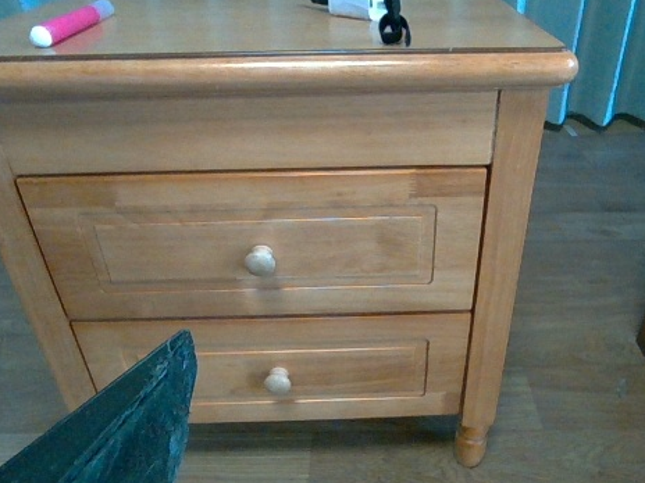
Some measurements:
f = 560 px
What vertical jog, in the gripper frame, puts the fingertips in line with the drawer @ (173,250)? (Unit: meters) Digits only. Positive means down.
0.18

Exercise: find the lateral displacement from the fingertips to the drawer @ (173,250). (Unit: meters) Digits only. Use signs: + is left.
0.17

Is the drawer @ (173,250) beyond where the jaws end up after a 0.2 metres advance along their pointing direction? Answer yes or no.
yes

